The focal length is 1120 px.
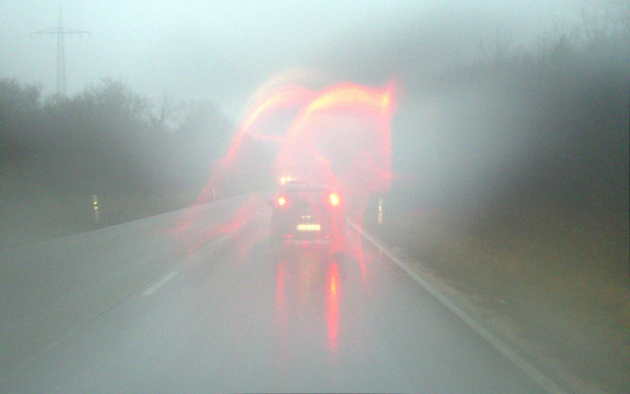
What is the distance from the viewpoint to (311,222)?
24.0 meters

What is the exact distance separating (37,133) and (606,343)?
34433 mm

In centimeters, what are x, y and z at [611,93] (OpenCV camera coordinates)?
(731, -242, 2755)

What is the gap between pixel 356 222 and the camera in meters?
24.0

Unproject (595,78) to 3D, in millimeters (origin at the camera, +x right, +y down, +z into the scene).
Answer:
(6992, -2825, 27877)

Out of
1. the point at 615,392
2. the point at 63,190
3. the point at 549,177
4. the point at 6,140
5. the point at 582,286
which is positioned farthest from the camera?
the point at 63,190

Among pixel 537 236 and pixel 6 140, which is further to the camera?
pixel 6 140

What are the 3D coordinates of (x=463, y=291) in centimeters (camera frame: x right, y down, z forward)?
(212, 138, 1584)

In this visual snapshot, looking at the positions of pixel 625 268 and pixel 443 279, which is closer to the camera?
pixel 443 279

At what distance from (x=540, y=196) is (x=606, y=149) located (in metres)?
8.59

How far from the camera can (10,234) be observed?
32.1 metres

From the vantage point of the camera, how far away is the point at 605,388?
8295 mm

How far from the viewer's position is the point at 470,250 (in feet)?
73.8

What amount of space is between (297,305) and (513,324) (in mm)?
12129

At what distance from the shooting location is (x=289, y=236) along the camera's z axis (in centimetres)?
2402

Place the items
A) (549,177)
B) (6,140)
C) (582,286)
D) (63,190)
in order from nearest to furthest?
(582,286)
(549,177)
(6,140)
(63,190)

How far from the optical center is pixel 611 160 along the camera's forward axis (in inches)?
960

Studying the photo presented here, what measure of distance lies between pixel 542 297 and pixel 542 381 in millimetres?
5760

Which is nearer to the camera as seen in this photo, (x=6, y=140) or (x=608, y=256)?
(x=608, y=256)

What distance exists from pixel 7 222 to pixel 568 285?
907 inches

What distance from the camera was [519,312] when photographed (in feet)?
43.5

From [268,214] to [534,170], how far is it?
12.4m

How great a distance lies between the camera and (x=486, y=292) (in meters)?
15.2
